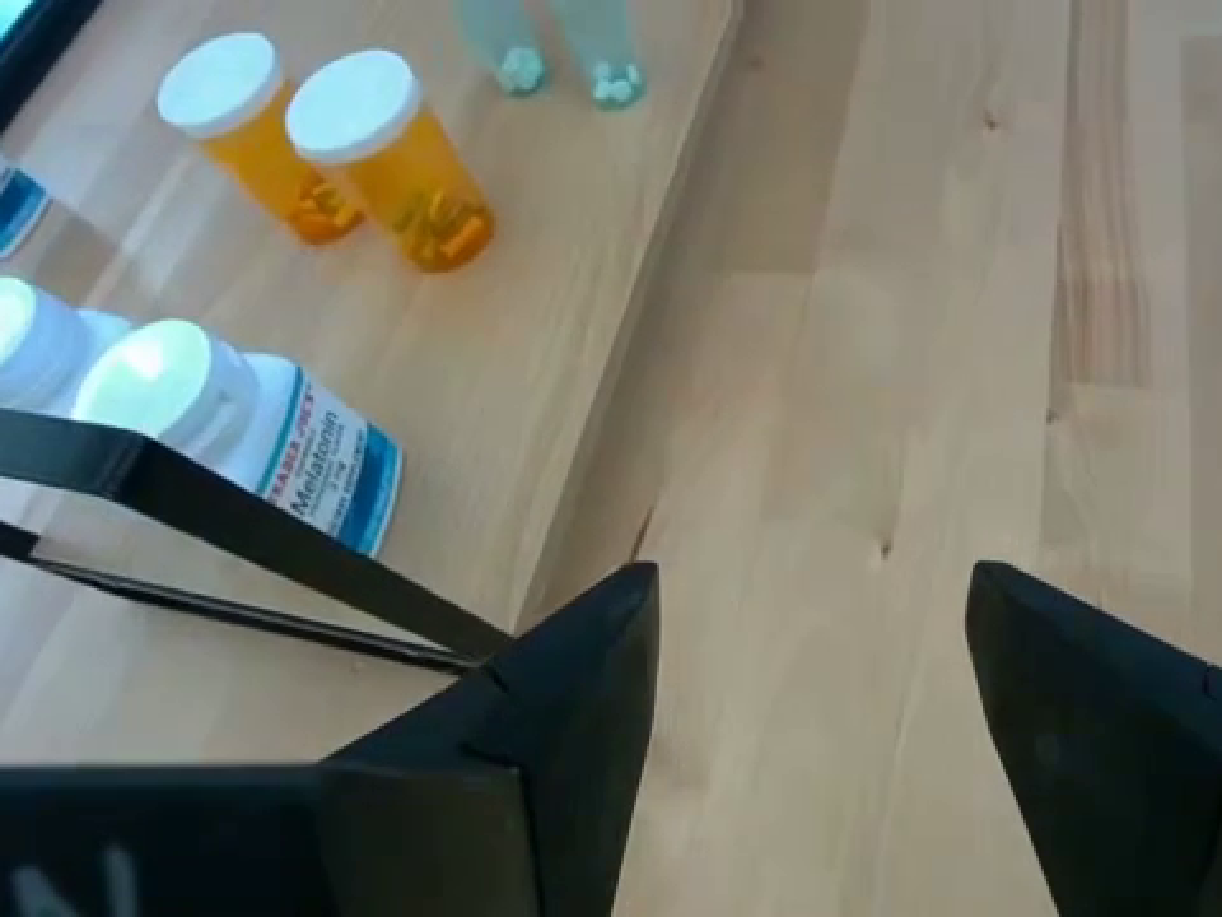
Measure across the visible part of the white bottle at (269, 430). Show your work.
Real size ≈ 8.6 cm
Opposite edges: (105, 354), (396, 490)
Size in the image = sqrt((396 - 105)^2 + (490 - 354)^2) = 321 px
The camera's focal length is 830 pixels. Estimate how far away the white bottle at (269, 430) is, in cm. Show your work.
Distance from the camera = focal length * real size / size in the image = 830 * 8.6 / 321 = 22.2 cm
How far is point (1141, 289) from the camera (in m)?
0.308
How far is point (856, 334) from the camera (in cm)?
32.2
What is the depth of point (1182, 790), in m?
0.062
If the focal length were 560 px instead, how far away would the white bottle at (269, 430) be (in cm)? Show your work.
Distance from the camera = focal length * real size / size in the image = 560 * 8.6 / 321 = 15.0 cm
